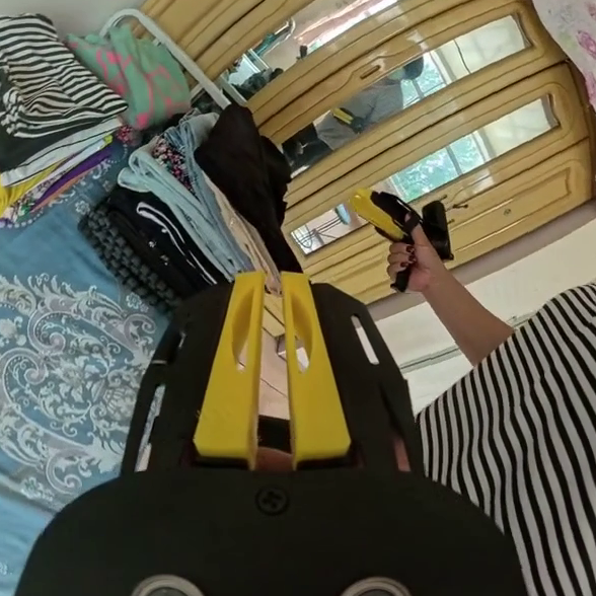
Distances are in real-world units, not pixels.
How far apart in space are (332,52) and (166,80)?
0.683 meters

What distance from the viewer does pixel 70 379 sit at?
451 millimetres

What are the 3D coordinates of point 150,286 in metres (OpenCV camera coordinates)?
(-0.367, -0.027, 0.648)

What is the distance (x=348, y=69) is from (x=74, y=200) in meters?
1.134

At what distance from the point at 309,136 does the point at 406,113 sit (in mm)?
481

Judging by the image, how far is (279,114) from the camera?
42.01 inches

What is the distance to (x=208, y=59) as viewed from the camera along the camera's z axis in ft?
2.912

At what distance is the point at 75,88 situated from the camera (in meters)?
0.388

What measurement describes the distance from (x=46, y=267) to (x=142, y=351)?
299mm

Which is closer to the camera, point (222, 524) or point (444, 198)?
point (222, 524)

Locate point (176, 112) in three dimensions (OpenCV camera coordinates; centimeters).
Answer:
(-41.3, -64.7, 80.3)

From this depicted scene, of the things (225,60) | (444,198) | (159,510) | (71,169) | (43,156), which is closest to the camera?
(159,510)

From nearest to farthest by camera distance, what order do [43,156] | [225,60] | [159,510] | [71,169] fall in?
[159,510], [43,156], [71,169], [225,60]

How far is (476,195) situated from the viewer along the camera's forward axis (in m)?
1.274

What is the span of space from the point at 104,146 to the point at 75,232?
0.242 m

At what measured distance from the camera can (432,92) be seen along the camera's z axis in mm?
1008

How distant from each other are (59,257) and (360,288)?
161.2cm

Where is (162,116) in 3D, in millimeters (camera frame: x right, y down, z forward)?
(-421, -577, 724)

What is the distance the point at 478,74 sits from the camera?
89.2cm

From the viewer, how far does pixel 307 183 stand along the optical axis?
53.23 inches

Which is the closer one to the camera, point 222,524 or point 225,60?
point 222,524

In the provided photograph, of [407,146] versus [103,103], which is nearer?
[103,103]

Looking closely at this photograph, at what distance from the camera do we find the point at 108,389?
515 mm
